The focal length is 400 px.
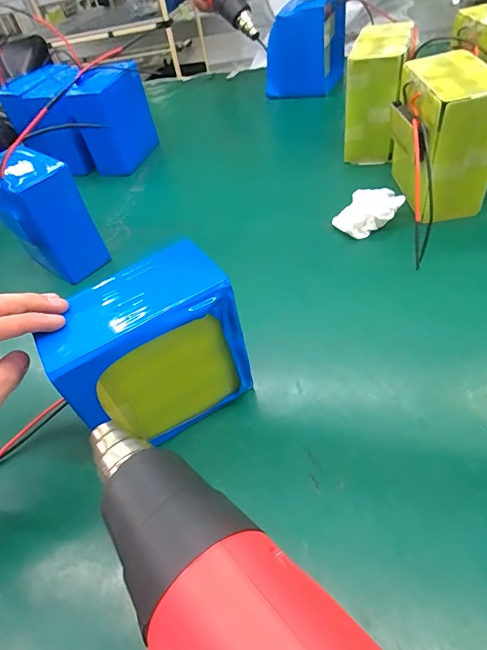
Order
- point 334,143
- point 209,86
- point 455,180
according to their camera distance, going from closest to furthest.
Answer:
point 455,180 → point 334,143 → point 209,86

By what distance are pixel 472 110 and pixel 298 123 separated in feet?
1.391

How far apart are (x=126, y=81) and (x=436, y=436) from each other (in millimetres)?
750

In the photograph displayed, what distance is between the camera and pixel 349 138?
0.639m

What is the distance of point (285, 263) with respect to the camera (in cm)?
51.5

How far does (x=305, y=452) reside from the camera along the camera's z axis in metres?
0.344

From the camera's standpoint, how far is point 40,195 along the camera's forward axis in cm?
49.3

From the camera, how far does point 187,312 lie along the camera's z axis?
0.293 metres

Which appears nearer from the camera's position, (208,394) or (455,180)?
(208,394)

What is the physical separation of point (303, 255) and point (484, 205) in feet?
0.769

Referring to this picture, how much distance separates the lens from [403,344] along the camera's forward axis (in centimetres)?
42.4

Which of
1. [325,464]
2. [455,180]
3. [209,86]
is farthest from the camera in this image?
[209,86]

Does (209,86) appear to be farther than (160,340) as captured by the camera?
Yes

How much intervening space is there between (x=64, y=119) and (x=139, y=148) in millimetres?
143

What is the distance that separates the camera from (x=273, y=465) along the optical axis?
338 mm

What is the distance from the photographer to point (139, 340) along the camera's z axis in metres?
0.285

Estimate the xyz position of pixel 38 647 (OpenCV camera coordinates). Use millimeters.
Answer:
(-148, 233, 273)

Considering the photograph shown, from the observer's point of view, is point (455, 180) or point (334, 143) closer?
point (455, 180)

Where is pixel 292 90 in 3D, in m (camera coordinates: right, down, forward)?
(0.103, -0.494, 0.888)

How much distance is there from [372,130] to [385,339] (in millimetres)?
360

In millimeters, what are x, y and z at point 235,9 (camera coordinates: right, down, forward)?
(-19, -679, 912)

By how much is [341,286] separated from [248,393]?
18.0cm

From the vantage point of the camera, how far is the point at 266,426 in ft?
1.200
